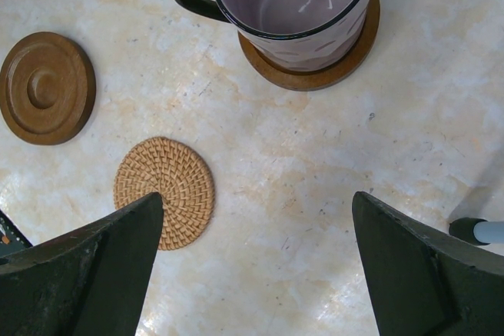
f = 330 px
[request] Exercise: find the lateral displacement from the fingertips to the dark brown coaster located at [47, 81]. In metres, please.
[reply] left 0.210 m
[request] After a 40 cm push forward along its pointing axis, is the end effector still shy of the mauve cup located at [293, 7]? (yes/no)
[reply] no
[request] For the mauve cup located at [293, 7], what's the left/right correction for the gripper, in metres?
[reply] right 0.026 m
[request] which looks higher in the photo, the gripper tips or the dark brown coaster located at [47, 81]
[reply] the dark brown coaster located at [47, 81]
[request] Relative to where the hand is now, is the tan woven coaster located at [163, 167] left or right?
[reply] left
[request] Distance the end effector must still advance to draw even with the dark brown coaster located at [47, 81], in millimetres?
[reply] 181 mm
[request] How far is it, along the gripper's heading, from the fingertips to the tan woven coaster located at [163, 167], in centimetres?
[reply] 9.9 cm
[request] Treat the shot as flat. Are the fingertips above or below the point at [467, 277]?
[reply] above
